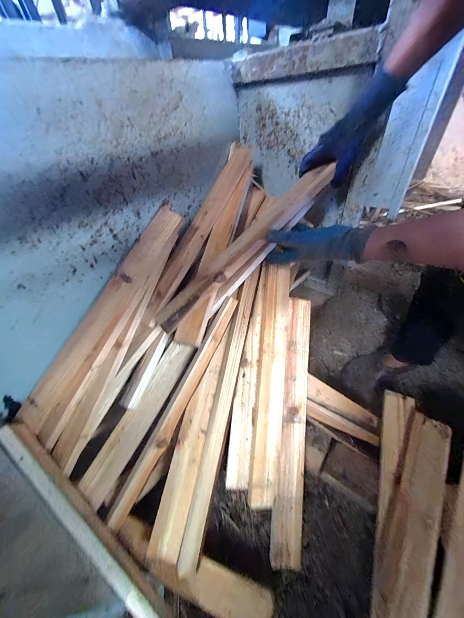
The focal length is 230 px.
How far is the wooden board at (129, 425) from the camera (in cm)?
43.6
